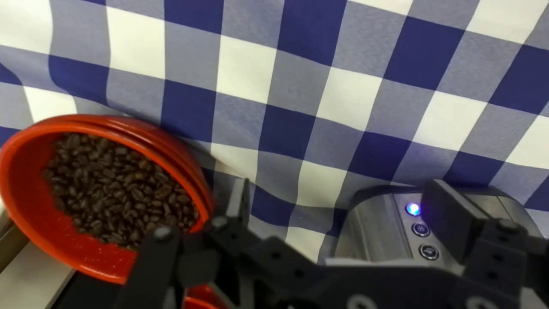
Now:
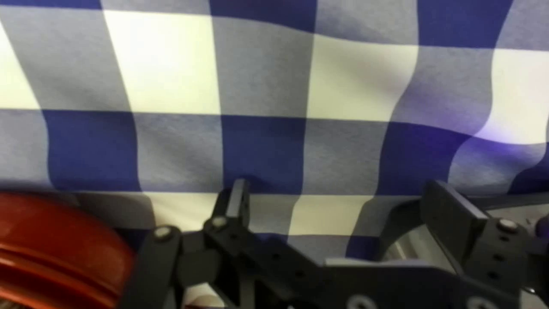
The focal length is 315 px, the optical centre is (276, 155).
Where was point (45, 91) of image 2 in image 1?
[171, 69]
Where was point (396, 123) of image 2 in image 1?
[368, 132]
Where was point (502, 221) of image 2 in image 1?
on the gripper
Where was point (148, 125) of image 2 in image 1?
[223, 101]
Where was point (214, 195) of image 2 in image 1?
[248, 153]
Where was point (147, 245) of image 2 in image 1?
on the gripper
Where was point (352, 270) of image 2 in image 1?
on the gripper
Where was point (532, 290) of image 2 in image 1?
on the gripper
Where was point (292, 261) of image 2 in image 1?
on the gripper
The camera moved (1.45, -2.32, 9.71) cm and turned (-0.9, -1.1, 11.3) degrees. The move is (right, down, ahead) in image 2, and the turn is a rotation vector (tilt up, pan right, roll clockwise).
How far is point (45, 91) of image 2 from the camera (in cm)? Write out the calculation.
Same point in image 1: (171, 69)
Lens distortion: small
With the camera's turn undone = (171, 69) rotated by (0.9, 1.1, -11.3) degrees = (162, 86)
Shift in x = 162 - 45 = 117 px
Pixels from centre = 162 - 276 = -114 px
Depth = (focal length · move right - pixels from centre · move ahead) / shift = (315 · 1.45 - (-114) · 9.71) / 117 = (456.75 - (-1106.94)) / 117 = 1563.69 / 117 = 13.4 cm
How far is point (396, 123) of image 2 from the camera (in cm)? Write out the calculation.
Same point in image 1: (368, 132)
Lens distortion: small
With the camera's turn undone = (368, 132) rotated by (0.9, 1.1, -11.3) degrees = (368, 109)
Shift in x = 368 - 396 = -28 px
Pixels from centre = 368 - 276 = 92 px
Depth = (focal length · move right - pixels from centre · move ahead) / shift = (315 · 1.45 - 92 · 9.71) / (-28) = (456.75 - 893.32) / (-28) = -436.57 / (-28) = 15.6 cm
